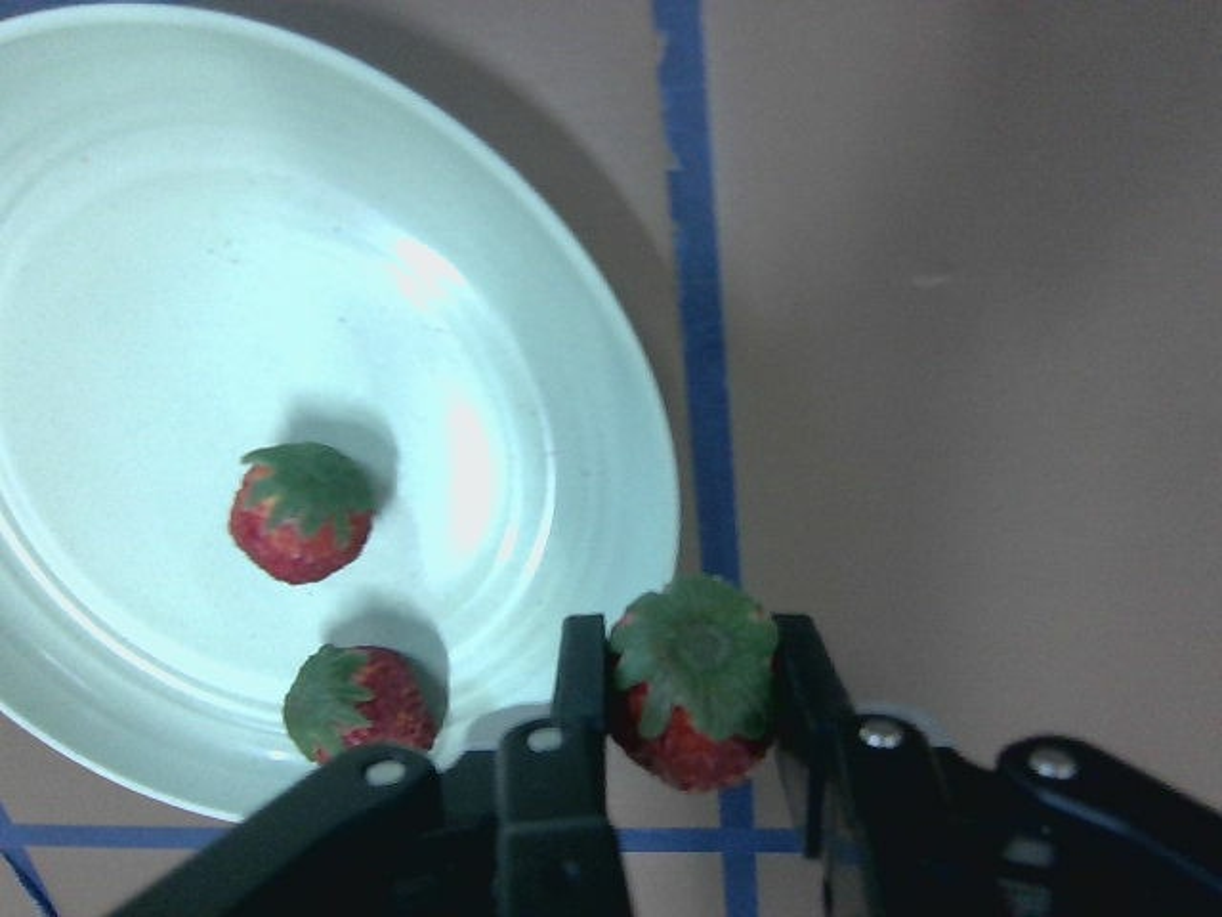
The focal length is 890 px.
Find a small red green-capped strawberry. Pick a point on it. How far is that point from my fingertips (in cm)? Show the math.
Where the fingertips would meet: at (690, 672), depth ~ 15.9 cm
Small red green-capped strawberry: at (302, 505), depth ~ 19.2 cm
Ahead = object depth - fingertip depth = 19.2 - 15.9 = 3.3 cm
Right of the fingertips ~ -8.1 cm
Down from the fingertips ~ -2.8 cm
Distance = sqrt(ahead**2 + right**2 + down**2) = sqrt(3.3**2 + (-8.1)**2 + (-2.8)**2) = 9.2 cm
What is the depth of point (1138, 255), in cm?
18.3
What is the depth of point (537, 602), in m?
0.22
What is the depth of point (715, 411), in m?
0.20
